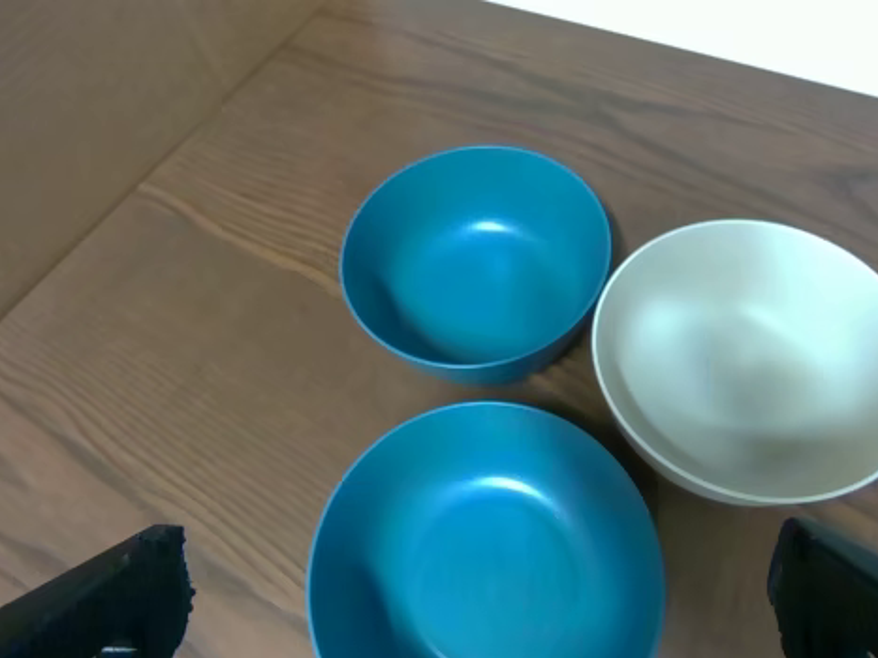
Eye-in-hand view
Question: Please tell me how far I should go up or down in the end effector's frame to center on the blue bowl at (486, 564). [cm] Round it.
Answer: Down by 19cm.

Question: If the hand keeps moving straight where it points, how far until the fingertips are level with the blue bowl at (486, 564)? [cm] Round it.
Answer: 18cm.

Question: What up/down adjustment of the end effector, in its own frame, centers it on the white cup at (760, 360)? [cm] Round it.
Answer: Down by 11cm.

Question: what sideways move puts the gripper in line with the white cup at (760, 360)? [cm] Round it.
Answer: Right by 19cm.

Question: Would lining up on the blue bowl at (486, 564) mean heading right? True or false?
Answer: True.

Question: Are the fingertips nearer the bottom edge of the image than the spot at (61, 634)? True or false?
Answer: False.

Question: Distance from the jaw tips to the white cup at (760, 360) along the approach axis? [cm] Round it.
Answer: 27cm.

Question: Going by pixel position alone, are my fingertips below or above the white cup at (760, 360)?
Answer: Below.

